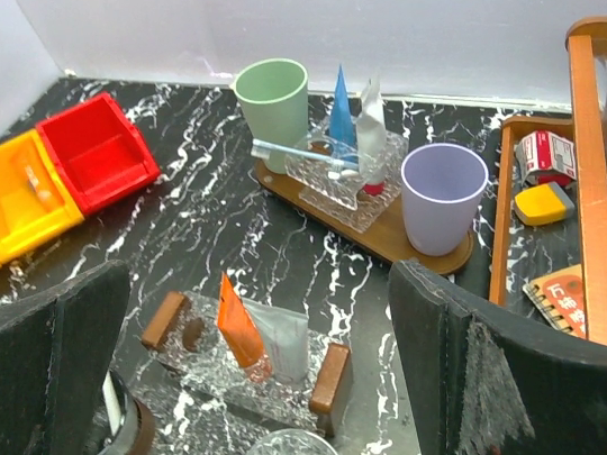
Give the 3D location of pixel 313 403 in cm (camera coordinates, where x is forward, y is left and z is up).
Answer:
(35.8, -0.7, -14.2)

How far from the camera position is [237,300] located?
353mm

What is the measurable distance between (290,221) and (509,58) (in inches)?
15.84

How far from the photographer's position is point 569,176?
0.527 m

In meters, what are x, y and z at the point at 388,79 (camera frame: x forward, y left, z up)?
(0.724, -0.138, 0.243)

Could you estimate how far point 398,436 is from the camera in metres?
0.407

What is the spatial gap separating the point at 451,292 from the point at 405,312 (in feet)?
0.082

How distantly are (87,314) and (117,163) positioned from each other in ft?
2.089

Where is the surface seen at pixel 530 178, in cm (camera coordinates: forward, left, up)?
(54.5, -27.4, 6.0)

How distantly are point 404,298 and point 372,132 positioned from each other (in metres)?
0.357

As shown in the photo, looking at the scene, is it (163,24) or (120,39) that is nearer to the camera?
(163,24)

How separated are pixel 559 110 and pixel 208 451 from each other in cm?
64.0

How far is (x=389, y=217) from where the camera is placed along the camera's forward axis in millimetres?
527

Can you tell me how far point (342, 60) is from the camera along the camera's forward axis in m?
0.720

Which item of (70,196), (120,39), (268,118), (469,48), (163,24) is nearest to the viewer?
(268,118)

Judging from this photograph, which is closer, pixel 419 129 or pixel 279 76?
pixel 279 76

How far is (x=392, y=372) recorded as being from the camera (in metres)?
0.442

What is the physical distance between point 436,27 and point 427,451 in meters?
0.649

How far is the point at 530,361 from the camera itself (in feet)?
0.234

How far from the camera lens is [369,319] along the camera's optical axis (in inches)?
18.88

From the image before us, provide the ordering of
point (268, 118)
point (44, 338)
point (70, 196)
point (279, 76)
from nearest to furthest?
point (44, 338), point (268, 118), point (279, 76), point (70, 196)

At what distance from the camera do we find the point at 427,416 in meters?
0.116

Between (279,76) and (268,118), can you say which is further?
(279,76)
